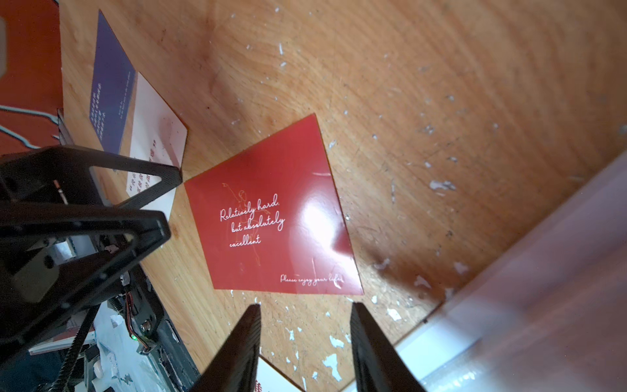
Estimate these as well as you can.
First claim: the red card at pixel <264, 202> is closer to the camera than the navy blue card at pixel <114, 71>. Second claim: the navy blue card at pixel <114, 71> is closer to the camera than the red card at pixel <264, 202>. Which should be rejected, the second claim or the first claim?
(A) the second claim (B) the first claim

(A)

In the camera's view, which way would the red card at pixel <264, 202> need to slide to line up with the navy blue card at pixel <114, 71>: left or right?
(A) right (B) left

(B)

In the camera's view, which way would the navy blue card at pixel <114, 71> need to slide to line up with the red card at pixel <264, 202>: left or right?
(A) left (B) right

(B)

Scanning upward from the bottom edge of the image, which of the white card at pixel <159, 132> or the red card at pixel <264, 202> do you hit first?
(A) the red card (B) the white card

(A)

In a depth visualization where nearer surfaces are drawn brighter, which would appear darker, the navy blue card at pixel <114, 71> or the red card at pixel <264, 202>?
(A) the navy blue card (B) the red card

(A)

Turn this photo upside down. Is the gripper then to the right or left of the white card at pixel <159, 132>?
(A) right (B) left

(B)

